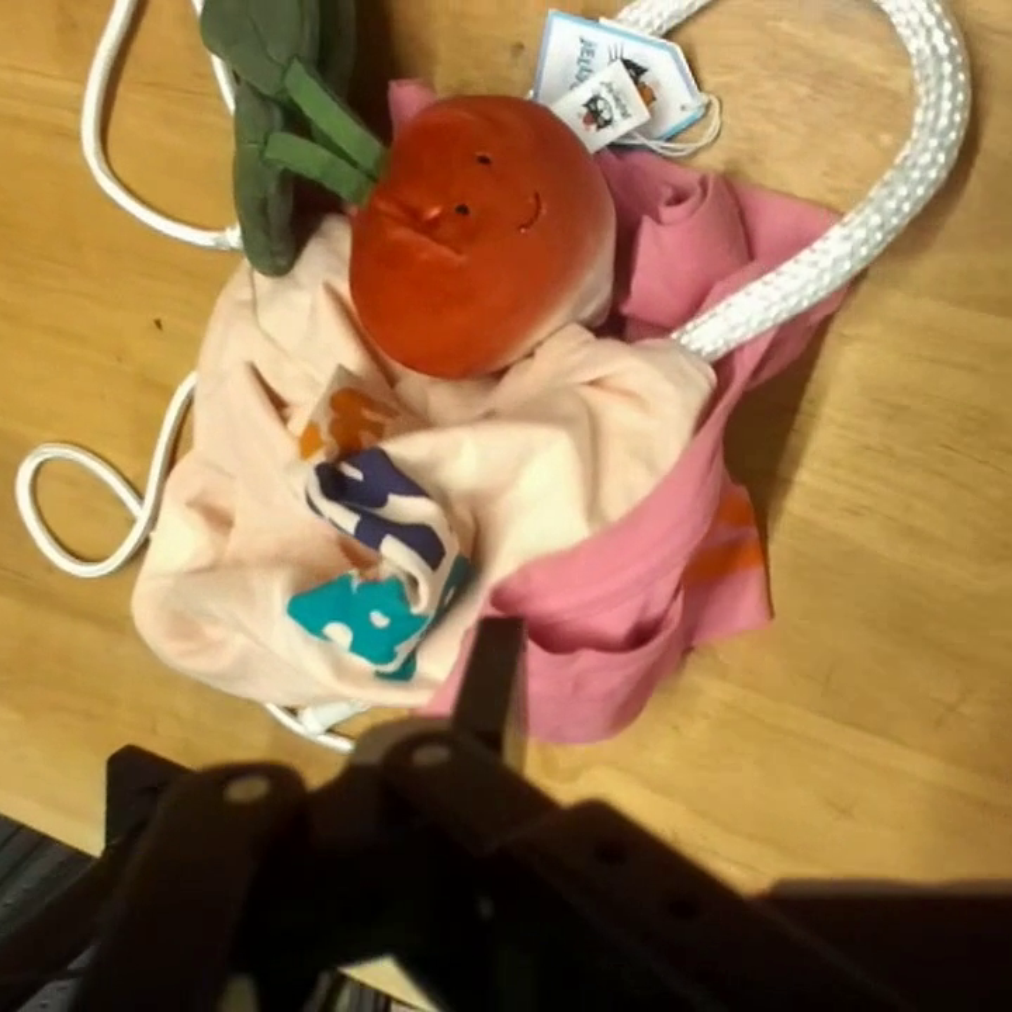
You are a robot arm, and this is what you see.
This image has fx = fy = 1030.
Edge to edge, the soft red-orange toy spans 72 mm.
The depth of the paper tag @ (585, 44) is 313 mm.
